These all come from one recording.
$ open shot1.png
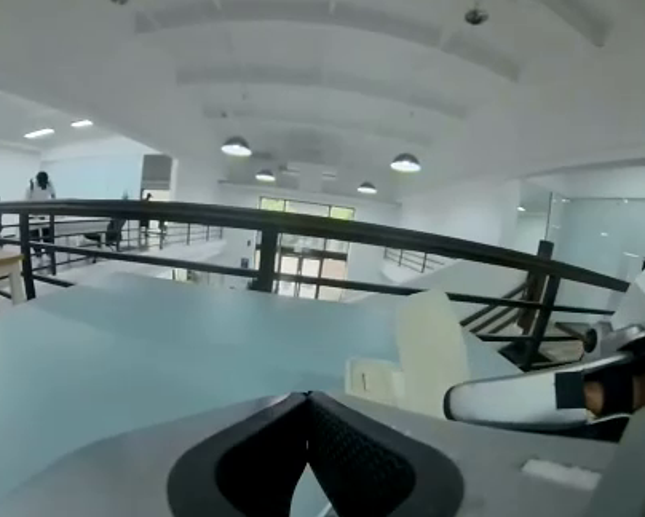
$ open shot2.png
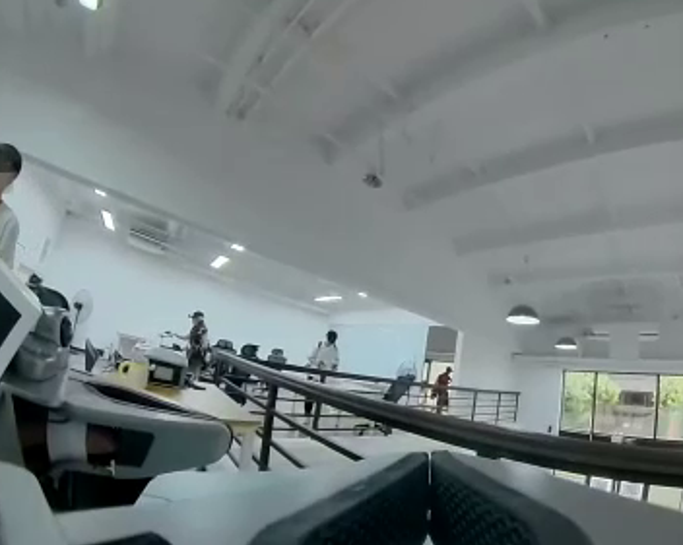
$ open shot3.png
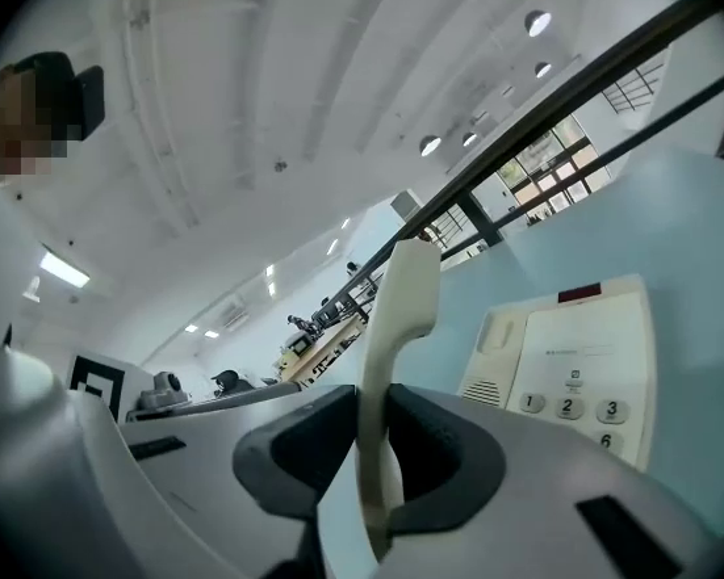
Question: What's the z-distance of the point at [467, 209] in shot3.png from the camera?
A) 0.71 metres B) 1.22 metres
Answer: A

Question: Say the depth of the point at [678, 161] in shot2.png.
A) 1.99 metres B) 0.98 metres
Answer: A

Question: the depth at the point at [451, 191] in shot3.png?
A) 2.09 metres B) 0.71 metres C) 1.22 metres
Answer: B

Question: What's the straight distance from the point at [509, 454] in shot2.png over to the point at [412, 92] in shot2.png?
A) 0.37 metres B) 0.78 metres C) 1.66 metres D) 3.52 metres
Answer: D

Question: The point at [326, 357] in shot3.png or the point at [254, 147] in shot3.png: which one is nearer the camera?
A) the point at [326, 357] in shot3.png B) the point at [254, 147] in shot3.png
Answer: A

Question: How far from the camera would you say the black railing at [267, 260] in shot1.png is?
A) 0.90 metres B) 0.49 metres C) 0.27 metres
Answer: A

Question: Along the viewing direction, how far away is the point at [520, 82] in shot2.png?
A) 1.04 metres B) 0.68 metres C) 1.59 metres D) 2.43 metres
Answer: D

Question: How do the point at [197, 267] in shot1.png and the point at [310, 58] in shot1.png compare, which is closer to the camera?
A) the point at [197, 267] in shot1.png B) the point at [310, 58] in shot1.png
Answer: A

